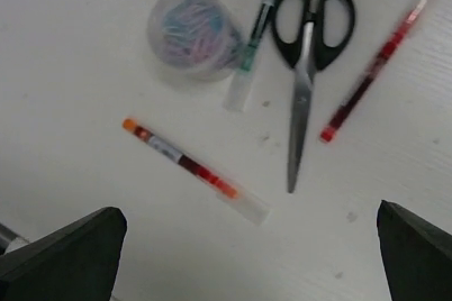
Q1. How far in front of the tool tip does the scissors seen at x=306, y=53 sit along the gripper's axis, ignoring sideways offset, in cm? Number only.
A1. 19.5

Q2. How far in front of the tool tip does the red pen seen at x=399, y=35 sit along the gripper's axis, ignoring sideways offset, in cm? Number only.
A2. 19.2

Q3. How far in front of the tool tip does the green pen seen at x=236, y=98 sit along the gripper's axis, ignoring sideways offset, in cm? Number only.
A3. 18.0

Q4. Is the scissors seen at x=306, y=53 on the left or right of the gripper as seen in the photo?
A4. right

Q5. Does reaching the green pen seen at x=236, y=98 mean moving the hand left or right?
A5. left

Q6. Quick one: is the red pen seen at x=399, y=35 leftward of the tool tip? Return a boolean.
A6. False

